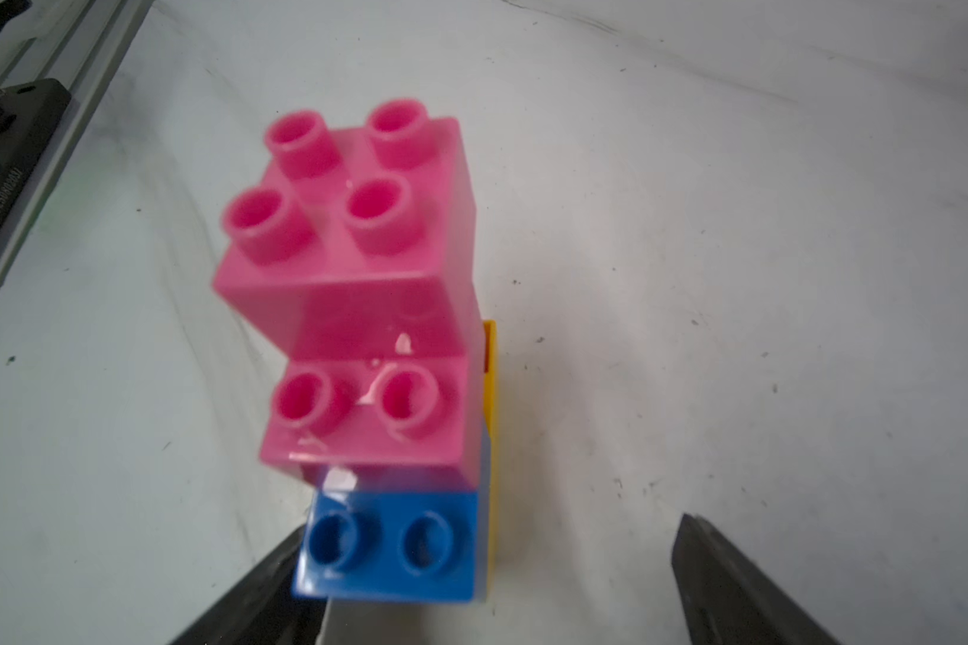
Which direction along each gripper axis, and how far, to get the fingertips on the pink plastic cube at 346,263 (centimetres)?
2.1 left; 7.0 up; 1.1 back
